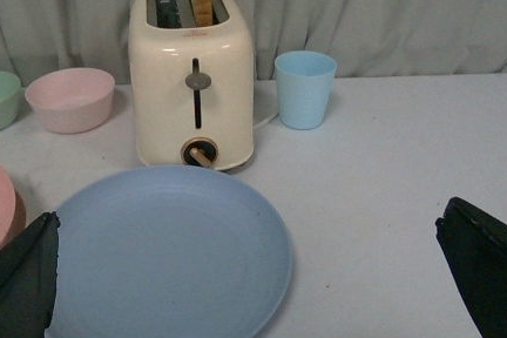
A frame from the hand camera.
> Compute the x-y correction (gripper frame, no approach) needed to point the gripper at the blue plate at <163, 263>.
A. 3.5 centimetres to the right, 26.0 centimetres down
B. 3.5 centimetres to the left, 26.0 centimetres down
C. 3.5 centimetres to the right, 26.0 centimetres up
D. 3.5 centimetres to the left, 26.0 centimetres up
B
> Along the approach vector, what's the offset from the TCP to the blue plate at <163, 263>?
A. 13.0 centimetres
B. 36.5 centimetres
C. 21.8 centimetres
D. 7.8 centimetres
C
